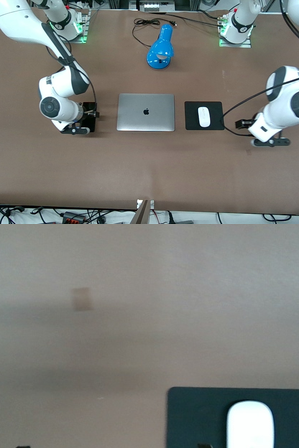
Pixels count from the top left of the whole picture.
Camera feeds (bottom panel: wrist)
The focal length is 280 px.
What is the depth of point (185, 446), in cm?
38.9
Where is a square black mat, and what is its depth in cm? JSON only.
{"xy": [196, 420], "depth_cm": 38.0}
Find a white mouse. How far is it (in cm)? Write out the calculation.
Pixel: (251, 438)
Endpoints: (226, 439), (274, 439)
Size in pixels = 274 - 226 = 48 px
Actual size: about 6.1 cm
Depth = focal length * actual size / size in pixels = 280 * 6.1 / 48 = 35.6 cm
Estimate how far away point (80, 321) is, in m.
0.364
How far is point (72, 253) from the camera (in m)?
0.348
